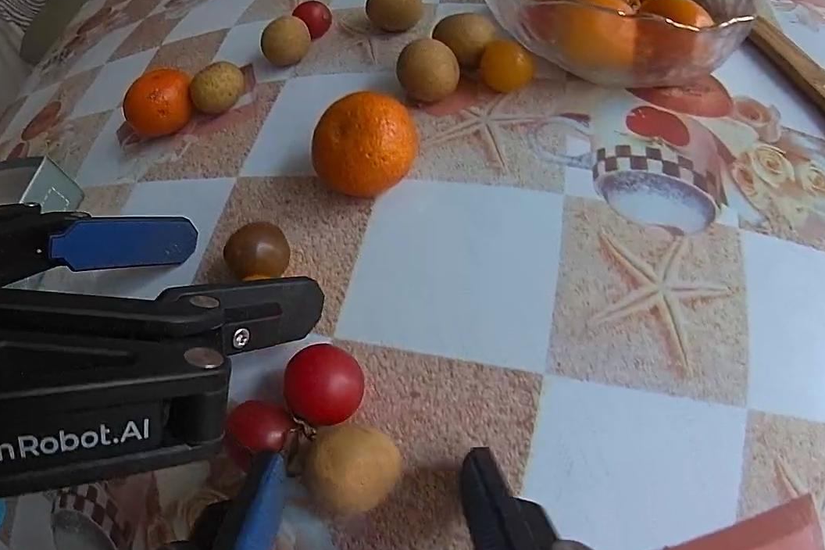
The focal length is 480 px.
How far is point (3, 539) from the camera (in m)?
0.162
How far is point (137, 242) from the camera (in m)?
0.160
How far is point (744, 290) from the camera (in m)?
0.119
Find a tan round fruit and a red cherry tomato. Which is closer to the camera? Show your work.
Tan round fruit: pixel (467, 32), depth ≈ 15.9 cm
Red cherry tomato: pixel (324, 381), depth ≈ 12.8 cm
Comparison: 12.8 < 15.9
Closer to the camera: red cherry tomato
